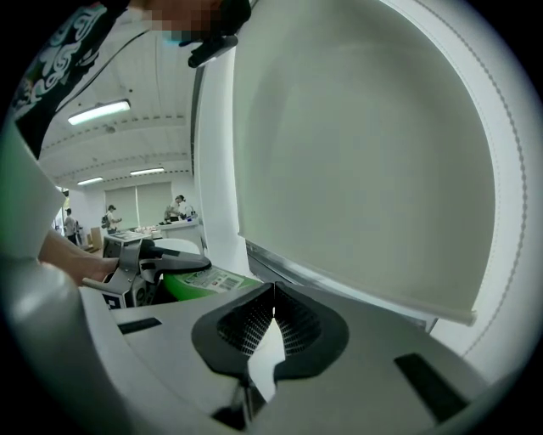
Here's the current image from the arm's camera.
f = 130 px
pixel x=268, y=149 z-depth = 36.1cm
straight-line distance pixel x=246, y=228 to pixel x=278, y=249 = 26.9cm
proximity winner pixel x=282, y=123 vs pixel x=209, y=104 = pixel x=282, y=123
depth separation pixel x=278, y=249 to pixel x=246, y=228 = 22.4cm
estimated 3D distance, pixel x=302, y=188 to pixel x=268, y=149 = 18.4cm
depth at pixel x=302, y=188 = 27.0cm
